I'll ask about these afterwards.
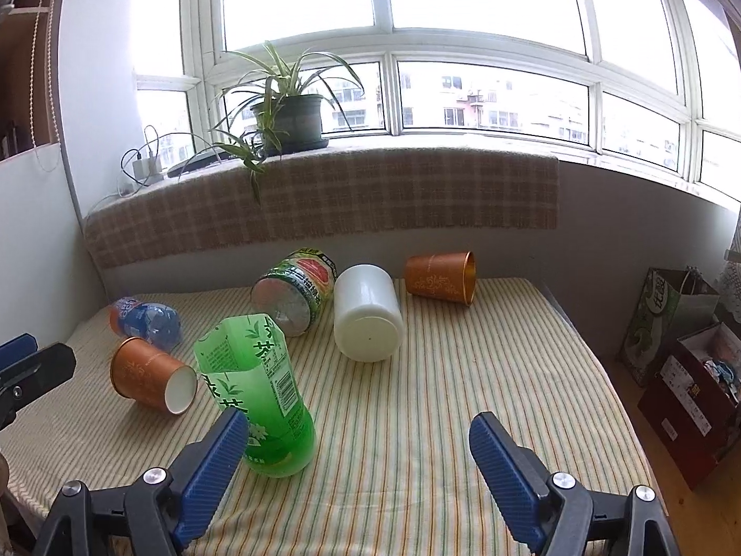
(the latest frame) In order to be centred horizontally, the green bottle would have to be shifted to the right.
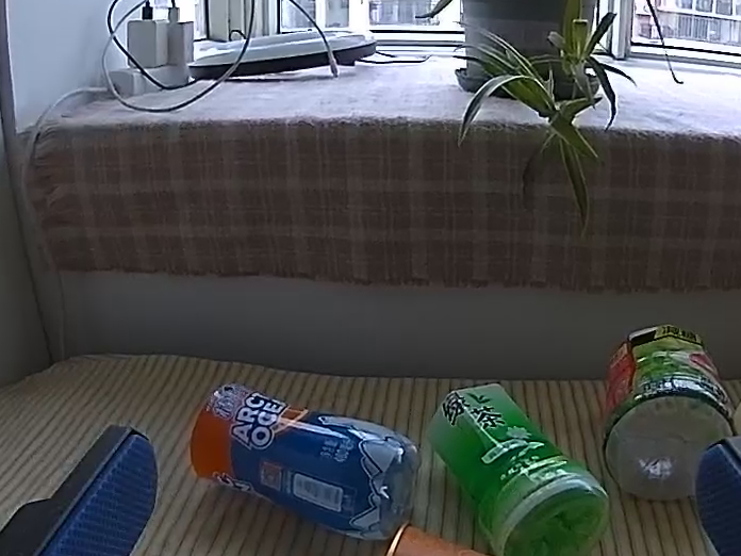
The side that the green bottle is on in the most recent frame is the right.
